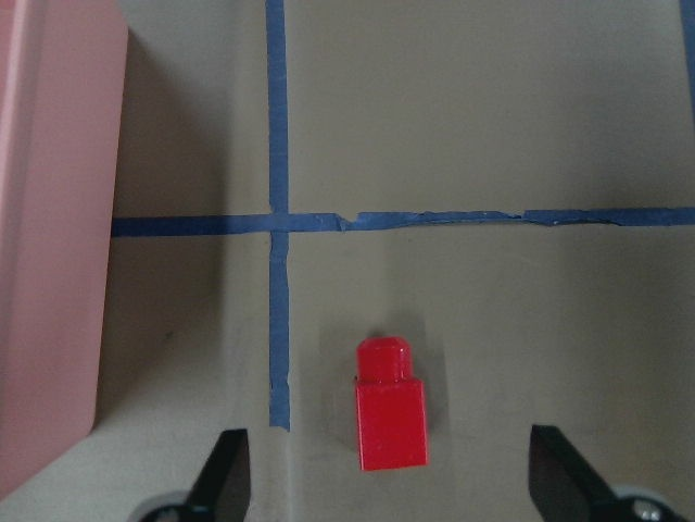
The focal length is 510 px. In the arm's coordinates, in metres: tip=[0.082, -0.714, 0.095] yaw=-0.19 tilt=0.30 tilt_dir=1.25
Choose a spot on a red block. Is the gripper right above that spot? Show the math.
Red block: at (392, 424)
Going straight down, the gripper lands at: (371, 416)
Error right in the picture ≈ 0.010 m
Error up in the picture ≈ -0.004 m
Picture right, in the arm's axes = (cos(yaw), sin(yaw)) = (cos(-0.19), sin(-0.19)) = (0.982, -0.189)
Picture up, in the arm's axes = (-sin(yaw), cos(yaw)) = (0.189, 0.982)
Move = error right × picture right + error up × picture up = 0.010 × (0.982, -0.189) + (-0.004) × (0.189, 0.982) = (0.009, -0.006) m
Goal = tip + move = (0.082, -0.714) + (0.009, -0.006) = (0.091, -0.720) m
Distance to move = √(0.009² + (-0.006)²) = 0.011 m
Lined up (within 0.02 m)? 0.011 < 0.02, so yes
